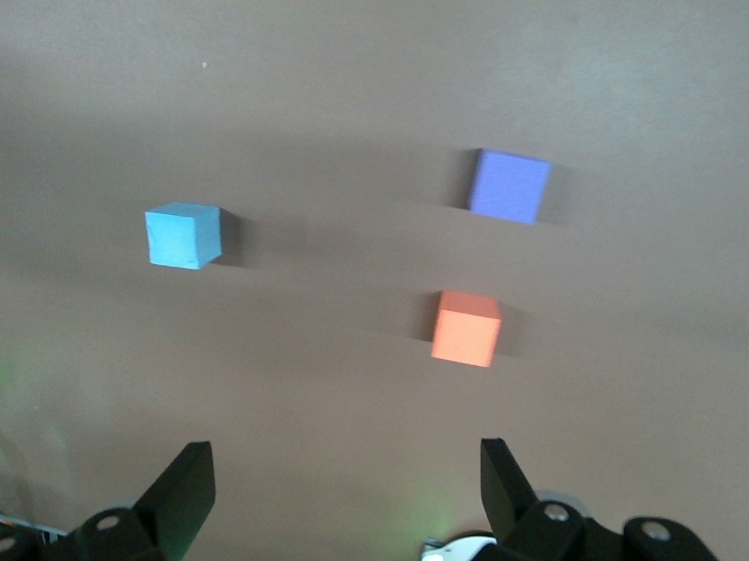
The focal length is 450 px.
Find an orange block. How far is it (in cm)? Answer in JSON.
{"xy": [467, 329], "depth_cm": 49.2}
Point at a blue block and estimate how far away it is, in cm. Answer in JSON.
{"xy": [183, 234], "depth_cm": 49.7}
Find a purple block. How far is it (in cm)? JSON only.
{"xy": [509, 186], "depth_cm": 42.8}
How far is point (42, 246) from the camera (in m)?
0.610
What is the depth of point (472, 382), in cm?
58.3
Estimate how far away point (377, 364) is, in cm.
59.4
